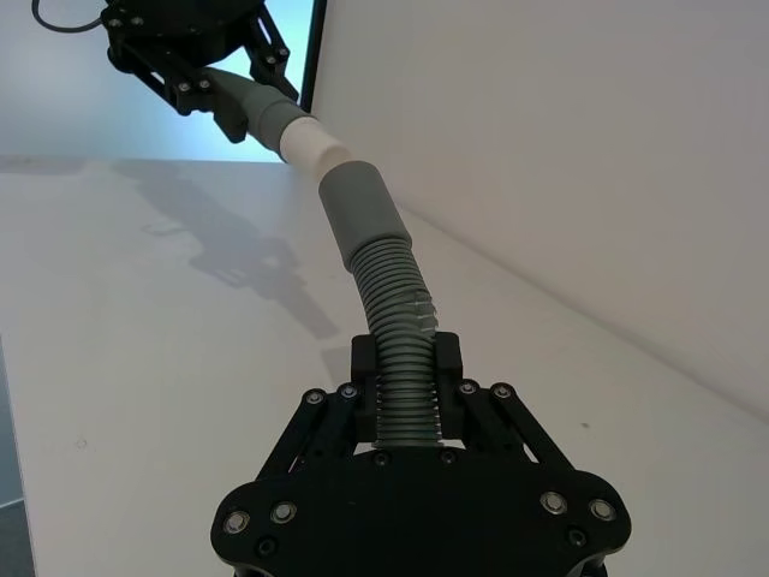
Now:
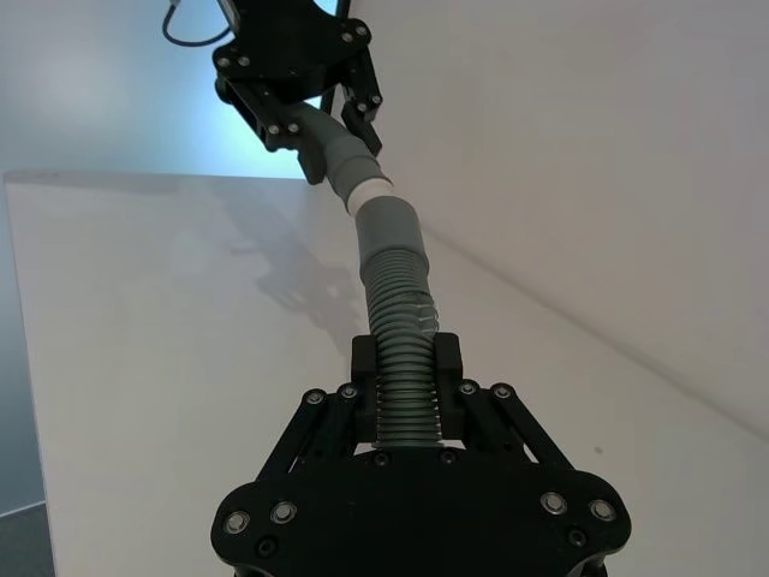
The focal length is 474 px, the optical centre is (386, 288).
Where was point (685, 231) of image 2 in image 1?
[663, 202]
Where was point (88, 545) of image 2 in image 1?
[71, 545]
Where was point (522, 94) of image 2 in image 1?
[497, 68]
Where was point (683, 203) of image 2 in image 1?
[660, 175]
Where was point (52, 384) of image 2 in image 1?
[24, 382]
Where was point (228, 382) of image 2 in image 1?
[210, 372]
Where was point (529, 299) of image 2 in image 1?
[510, 276]
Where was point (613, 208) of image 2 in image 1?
[591, 182]
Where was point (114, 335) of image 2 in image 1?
[89, 330]
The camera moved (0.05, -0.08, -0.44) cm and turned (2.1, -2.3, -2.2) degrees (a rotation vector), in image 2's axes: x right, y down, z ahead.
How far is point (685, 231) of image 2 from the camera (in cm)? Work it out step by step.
Same point in image 1: (663, 202)
Lens distortion: small
Corrected for the turn = (663, 202) rotated by (-2.1, 2.3, 2.2) degrees = (690, 229)
Disparity in x = 690 - 685 = 5 px, too small to triangulate
Depth by eye ≈ 37.6 cm
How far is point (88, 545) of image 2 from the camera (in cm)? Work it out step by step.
Same point in image 1: (71, 545)
Lens distortion: small
Corrected for the turn = (71, 545) rotated by (-2.1, 2.3, 2.2) degrees = (82, 549)
Disparity in x = 82 - 88 = -6 px, too small to triangulate
Depth by eye ≈ 18.8 cm
